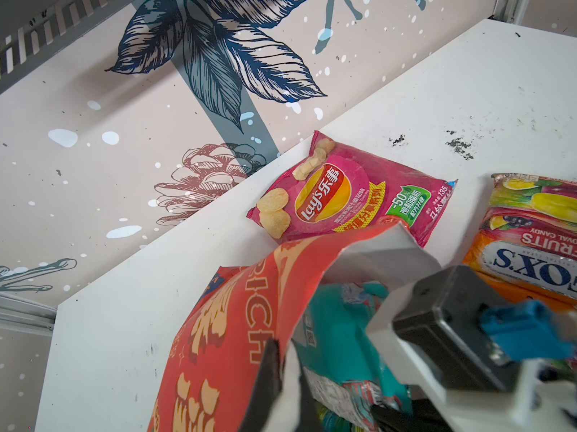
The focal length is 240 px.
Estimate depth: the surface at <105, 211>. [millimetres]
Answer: Approx. 462 millimeters
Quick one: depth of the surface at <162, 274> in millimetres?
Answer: Approx. 472 millimeters
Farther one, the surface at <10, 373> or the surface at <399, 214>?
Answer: The surface at <10, 373>
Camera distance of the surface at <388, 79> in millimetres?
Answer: Approx. 545 millimeters
